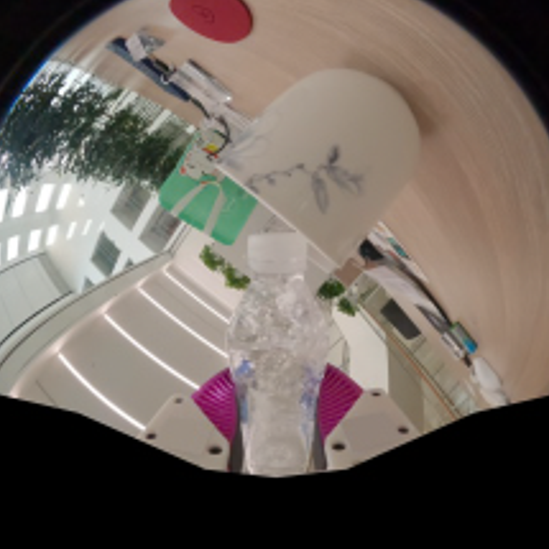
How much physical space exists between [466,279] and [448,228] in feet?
0.299

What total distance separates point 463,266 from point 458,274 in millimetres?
30

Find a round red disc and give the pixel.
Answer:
(213, 14)

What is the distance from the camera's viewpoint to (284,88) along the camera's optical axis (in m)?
0.158

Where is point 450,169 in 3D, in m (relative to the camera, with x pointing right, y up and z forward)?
(0.121, 0.072, 0.102)

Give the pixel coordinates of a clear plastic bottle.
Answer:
(274, 348)

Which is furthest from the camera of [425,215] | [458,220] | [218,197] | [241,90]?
[218,197]

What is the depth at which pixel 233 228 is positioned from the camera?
0.612m

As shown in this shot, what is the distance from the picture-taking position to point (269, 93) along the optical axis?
0.604 feet

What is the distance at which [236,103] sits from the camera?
0.264 m

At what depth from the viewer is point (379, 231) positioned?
350 millimetres

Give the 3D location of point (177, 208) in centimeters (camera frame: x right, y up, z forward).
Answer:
(-25.4, 17.4, 52.8)

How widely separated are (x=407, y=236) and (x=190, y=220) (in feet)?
1.657

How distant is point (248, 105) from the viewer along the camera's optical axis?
25.0 cm

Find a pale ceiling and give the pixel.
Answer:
[374,54]

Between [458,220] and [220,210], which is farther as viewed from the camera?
[220,210]

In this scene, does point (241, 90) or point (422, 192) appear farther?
point (241, 90)

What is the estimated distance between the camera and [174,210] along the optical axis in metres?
0.529

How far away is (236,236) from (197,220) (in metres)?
0.125

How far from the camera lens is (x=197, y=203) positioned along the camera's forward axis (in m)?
0.535
